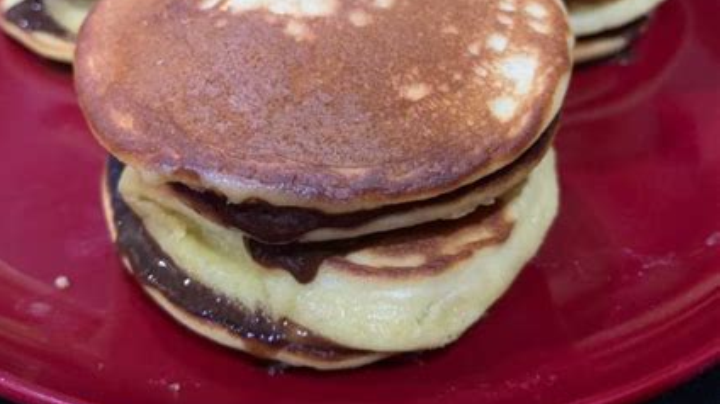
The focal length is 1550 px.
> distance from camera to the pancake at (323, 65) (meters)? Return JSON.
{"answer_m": 0.305}
